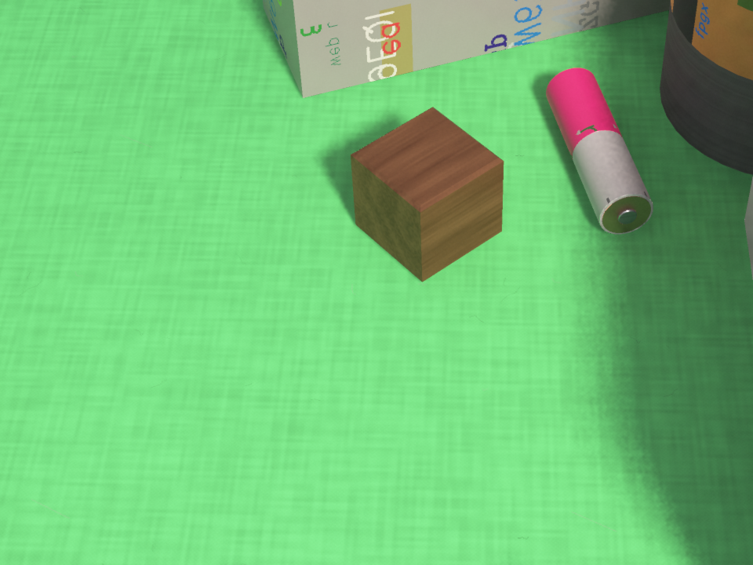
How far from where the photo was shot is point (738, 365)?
47.3 cm

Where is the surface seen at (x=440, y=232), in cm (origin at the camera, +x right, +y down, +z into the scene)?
(2.0, -1.6, 48.9)

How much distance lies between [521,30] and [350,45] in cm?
6.6

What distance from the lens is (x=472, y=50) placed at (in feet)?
1.88

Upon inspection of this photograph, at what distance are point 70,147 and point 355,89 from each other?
0.10 m

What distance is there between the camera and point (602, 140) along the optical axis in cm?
51.5

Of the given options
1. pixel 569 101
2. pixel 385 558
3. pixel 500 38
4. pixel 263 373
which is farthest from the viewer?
pixel 500 38

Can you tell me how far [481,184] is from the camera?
0.49 meters

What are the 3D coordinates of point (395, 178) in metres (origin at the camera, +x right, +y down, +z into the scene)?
(0.006, -0.032, 0.484)

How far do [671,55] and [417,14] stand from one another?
3.56 inches

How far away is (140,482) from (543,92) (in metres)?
0.21

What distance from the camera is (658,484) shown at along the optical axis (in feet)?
1.46

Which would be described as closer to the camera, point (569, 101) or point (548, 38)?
point (569, 101)

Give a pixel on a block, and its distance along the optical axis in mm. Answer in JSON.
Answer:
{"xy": [427, 193], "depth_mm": 479}

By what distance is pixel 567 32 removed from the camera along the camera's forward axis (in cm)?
58.0

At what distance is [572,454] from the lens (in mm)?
453

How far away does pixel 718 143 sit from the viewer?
52.7cm

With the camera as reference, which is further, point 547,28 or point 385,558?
point 547,28
